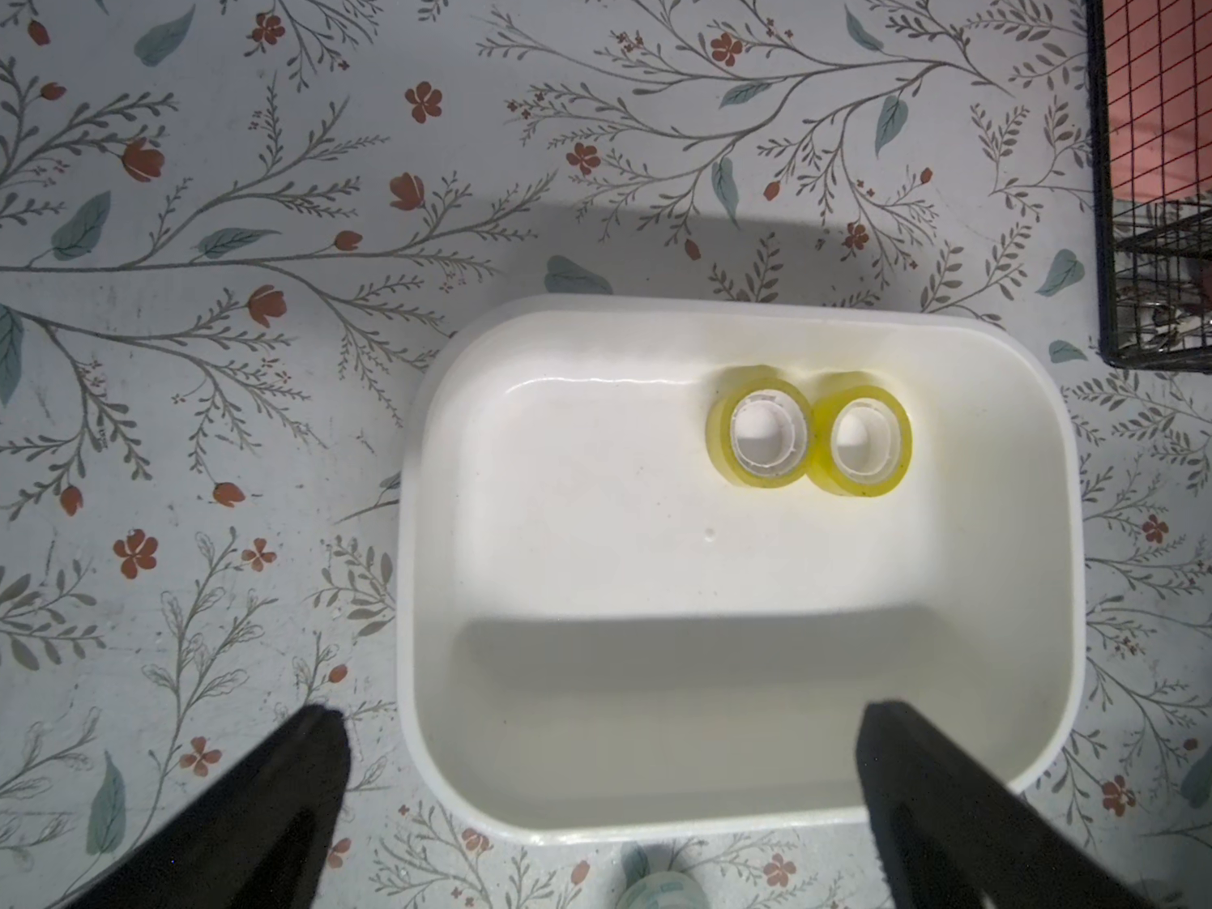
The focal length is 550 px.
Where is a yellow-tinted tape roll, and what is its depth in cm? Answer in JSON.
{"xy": [826, 471], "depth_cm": 24.3}
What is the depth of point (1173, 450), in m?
0.292
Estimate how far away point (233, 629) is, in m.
0.222
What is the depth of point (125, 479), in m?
0.220
